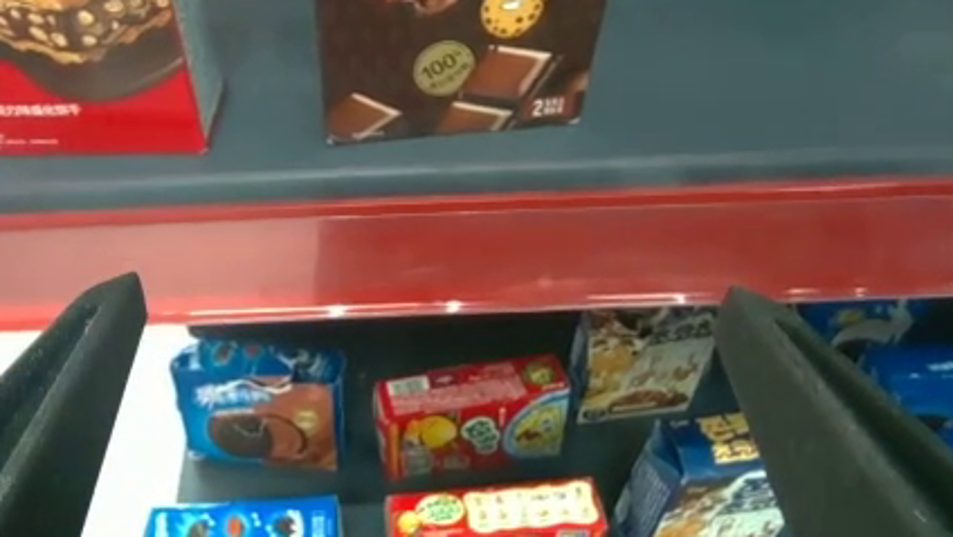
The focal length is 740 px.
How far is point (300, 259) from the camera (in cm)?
23.0
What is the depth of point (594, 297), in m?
0.243
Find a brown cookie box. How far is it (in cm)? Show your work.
Pixel: (466, 25)
Edge pixels: (318, 39), (596, 39)
Size in pixels = 596 - 318 = 278 px
True size ≈ 8.5 cm
Distance = focal length × true size / size in pixels = 740 × 8.5 / 278 = 22.6 cm
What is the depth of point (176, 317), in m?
0.238
